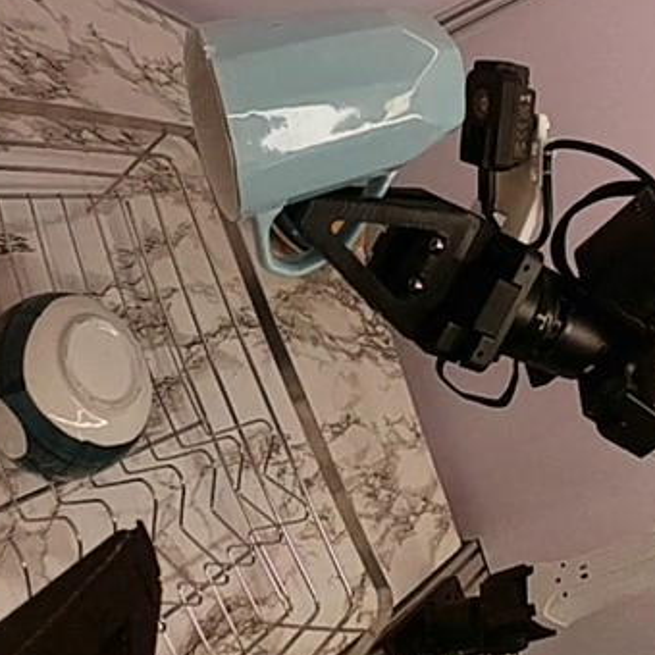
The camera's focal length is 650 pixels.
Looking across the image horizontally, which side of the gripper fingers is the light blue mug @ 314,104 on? left
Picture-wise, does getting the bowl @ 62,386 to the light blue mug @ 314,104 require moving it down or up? up
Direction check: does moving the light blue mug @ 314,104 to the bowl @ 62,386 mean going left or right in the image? left
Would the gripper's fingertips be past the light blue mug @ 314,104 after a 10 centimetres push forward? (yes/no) no
